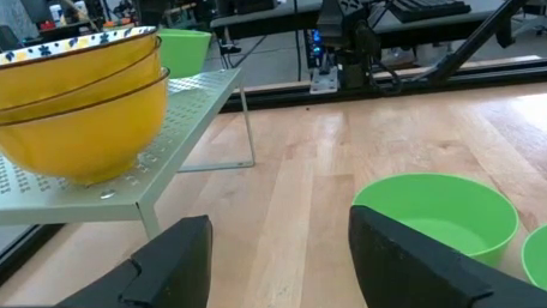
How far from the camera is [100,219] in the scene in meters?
0.217

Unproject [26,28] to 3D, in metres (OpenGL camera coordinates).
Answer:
(-2.353, 1.204, -3.493)

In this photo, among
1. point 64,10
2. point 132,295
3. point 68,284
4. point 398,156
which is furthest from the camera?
point 64,10

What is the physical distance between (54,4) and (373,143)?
3922mm

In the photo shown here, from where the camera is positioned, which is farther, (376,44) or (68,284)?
(376,44)

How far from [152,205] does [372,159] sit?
0.344 metres

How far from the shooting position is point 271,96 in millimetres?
782

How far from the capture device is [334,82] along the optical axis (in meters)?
0.783

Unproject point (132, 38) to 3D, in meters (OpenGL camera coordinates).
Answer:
(-0.075, 0.061, -0.200)

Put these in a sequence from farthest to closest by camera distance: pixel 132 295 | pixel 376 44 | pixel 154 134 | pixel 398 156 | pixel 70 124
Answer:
pixel 376 44, pixel 398 156, pixel 154 134, pixel 70 124, pixel 132 295

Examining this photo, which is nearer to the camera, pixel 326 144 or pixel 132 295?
pixel 132 295

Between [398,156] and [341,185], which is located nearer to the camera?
[341,185]

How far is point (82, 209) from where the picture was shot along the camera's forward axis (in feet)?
0.705

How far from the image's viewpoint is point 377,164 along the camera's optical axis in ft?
1.630

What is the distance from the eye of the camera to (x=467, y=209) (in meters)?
0.349

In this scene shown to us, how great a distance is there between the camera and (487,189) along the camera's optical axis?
33.1 cm

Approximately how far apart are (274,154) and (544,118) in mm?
366

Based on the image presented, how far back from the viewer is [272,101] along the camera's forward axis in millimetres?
764

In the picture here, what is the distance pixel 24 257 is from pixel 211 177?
24.1 centimetres

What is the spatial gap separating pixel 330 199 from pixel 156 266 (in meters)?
0.380

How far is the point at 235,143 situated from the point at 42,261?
323 millimetres

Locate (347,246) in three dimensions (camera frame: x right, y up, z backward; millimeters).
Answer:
(67, -85, -363)

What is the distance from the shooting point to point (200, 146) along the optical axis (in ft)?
2.096
